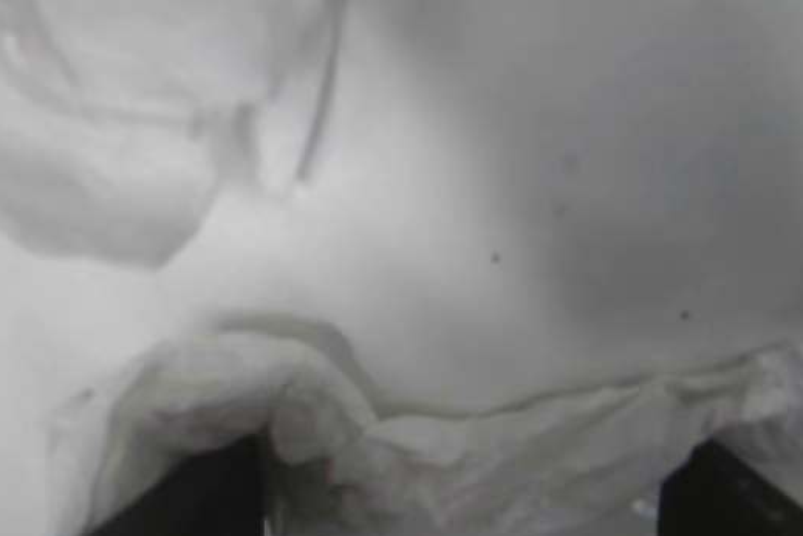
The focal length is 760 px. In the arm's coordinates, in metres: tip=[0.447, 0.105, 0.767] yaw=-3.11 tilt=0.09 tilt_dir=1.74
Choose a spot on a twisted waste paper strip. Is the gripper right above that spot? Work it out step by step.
Twisted waste paper strip: pixel (533, 443)
Where the gripper would land: (459, 492)
Error right in the picture ~ 0.011 m
Error up in the picture ~ 0.012 m
Picture right, in the arm's axes = (cos(yaw), sin(yaw)) = (cos(-3.11), sin(-3.11)) = (-1.000, -0.032)
Picture up, in the arm's axes = (-sin(yaw), cos(yaw)) = (0.032, -1.000)
Move = error right * picture right + error up * picture up = 0.011 * (-1.000, -0.032) + 0.012 * (0.032, -1.000) = (-0.011, -0.012) m
Target = tip + move = (0.447, 0.105) + (-0.011, -0.012) = (0.436, 0.093) m
Length of the move = sqrt((-0.011)**2 + (-0.012)**2) = 0.016 m
Lined up (within 0.02 m)? 0.016 < 0.02, so yes
